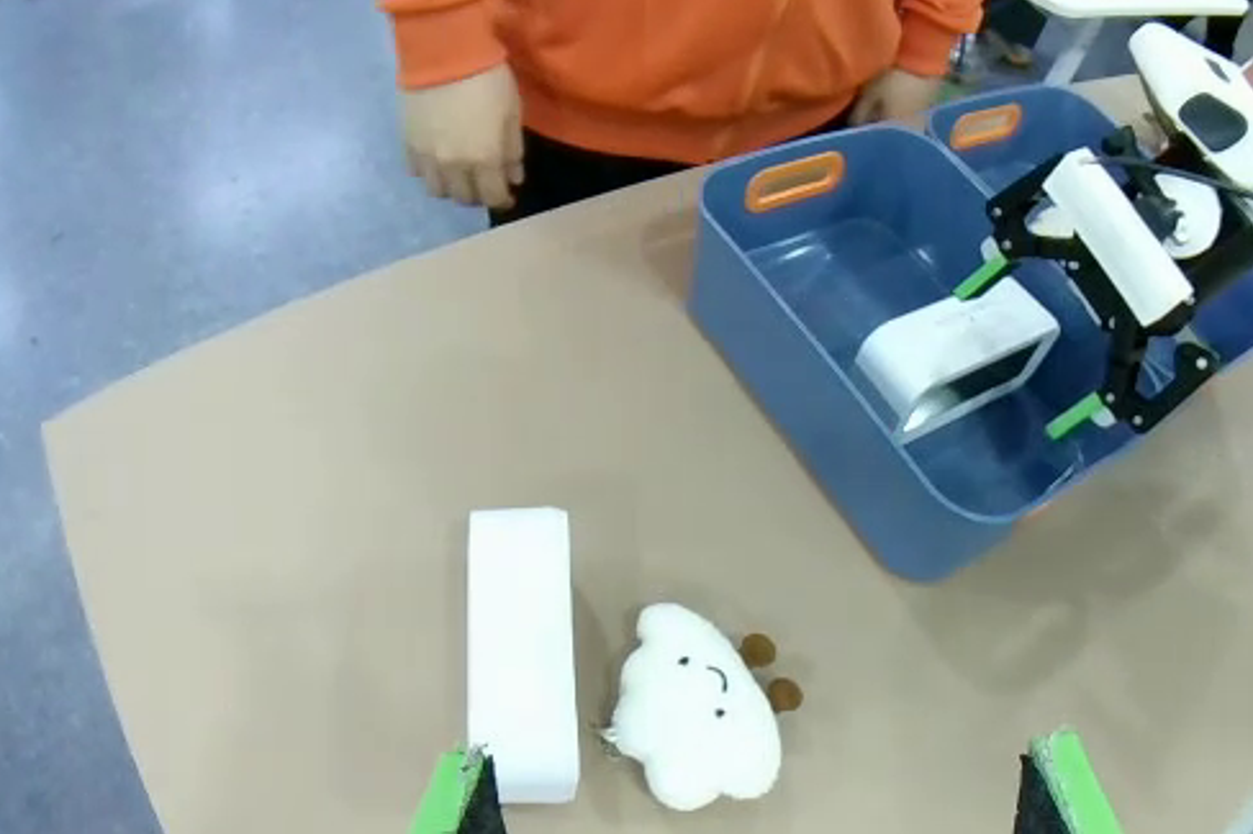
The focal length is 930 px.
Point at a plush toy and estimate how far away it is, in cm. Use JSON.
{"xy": [694, 717], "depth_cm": 43.6}
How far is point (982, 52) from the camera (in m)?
2.373
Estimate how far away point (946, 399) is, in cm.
56.2
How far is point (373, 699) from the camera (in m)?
0.443
